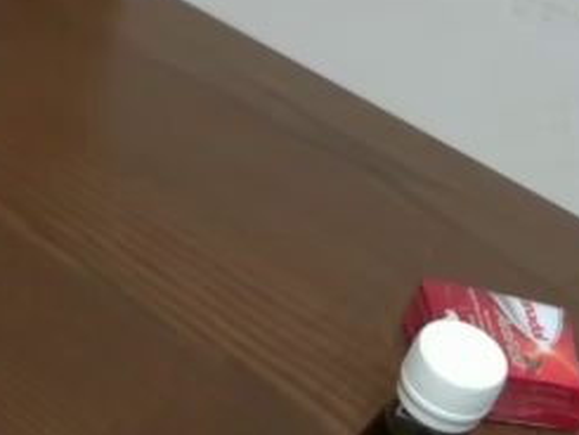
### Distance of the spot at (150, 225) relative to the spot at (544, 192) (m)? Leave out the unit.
0.340

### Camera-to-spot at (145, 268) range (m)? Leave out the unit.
0.400

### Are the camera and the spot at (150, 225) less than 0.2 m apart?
No

